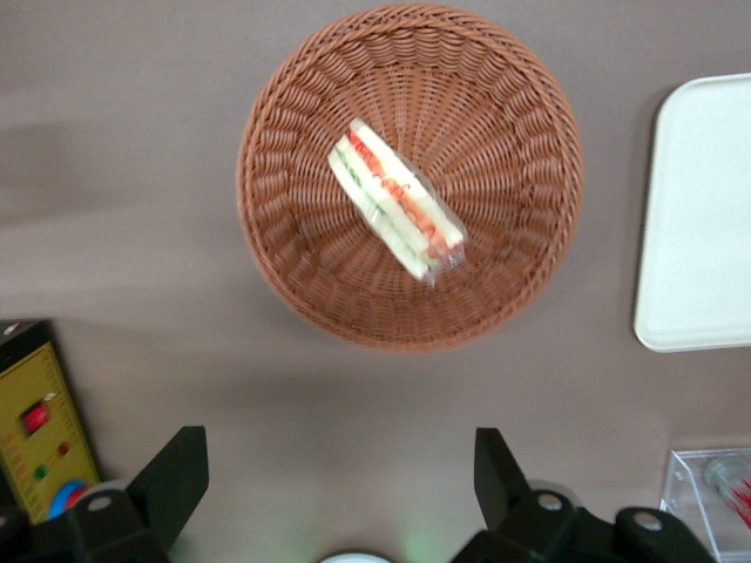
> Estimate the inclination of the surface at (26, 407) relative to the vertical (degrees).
about 1°
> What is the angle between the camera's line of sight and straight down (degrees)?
about 20°
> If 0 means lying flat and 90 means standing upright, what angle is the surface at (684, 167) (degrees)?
about 0°
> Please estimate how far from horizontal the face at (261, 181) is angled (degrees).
about 61°
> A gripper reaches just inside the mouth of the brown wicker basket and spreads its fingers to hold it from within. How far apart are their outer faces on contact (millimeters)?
about 273 mm
